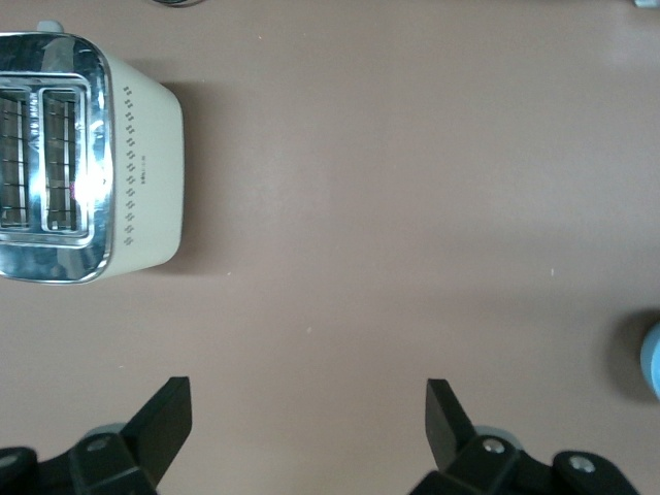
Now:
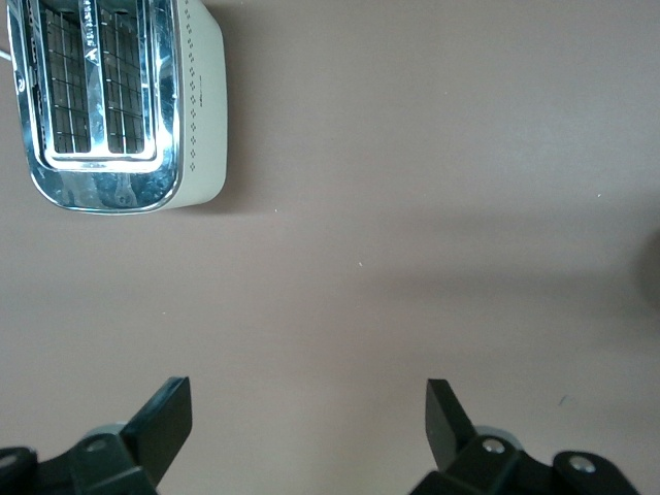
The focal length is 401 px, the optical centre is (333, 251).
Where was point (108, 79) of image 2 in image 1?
[54, 161]
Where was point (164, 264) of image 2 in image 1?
[123, 320]
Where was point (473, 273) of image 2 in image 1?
[425, 344]
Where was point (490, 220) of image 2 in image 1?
[441, 291]
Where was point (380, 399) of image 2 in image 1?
[329, 468]
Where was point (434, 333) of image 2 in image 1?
[385, 403]
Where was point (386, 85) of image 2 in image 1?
[336, 156]
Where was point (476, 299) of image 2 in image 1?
[428, 371]
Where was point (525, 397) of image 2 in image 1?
hidden
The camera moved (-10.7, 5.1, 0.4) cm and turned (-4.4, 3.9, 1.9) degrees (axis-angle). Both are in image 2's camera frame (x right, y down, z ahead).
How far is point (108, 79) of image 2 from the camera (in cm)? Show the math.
In image 1: (54, 161)
Lens distortion: small
With the camera's turn undone = (54, 161) rotated by (4.4, -3.9, -1.9) degrees = (1, 133)
Shift in x = 1 - 108 = -107 px
Pixels from centre = 1 - 333 = -332 px
Depth = (focal length × move right - pixels from centre × move ahead) / shift = (401 × (-10.7) - (-332) × 0.4) / (-107) = (-4290.7 - (-132.8)) / (-107) = -4157.9 / (-107) = 38.9 cm
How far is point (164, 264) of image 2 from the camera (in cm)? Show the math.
In image 1: (123, 320)
Lens distortion: small
With the camera's turn undone = (123, 320) rotated by (4.4, -3.9, -1.9) degrees = (91, 298)
Shift in x = 91 - 164 = -73 px
Pixels from centre = 91 - 333 = -242 px
Depth = (focal length × move right - pixels from centre × move ahead) / shift = (401 × (-10.7) - (-242) × 0.4) / (-73) = (-4290.7 - (-96.8)) / (-73) = -4193.9 / (-73) = 57.5 cm
